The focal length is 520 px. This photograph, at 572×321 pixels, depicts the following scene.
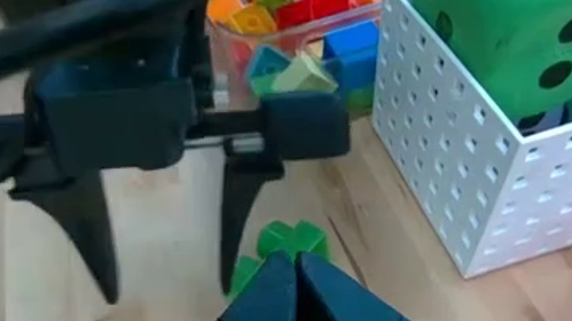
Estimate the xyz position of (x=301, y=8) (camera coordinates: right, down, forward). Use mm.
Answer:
(11, -120, 425)

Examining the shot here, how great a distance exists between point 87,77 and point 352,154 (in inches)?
9.74

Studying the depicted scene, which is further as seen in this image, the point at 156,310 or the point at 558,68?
the point at 156,310

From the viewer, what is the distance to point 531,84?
0.864ft

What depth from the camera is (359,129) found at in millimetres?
410

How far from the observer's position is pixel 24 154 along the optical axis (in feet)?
0.748

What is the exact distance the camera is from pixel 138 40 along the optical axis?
189mm

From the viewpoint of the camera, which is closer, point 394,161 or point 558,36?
point 558,36

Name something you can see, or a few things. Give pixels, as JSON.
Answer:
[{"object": "small green toy", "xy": [288, 246]}]

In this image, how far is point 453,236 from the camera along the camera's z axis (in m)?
0.318

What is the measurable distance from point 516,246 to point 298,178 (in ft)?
0.492

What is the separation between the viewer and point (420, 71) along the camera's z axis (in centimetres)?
30.3

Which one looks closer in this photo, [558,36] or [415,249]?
[558,36]

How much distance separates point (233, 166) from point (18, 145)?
0.317 ft

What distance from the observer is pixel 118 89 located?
17.1 cm

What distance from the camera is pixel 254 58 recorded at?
14.95 inches

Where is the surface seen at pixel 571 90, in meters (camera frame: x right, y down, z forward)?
(0.145, -0.035, 0.277)

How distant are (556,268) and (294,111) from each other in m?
0.202
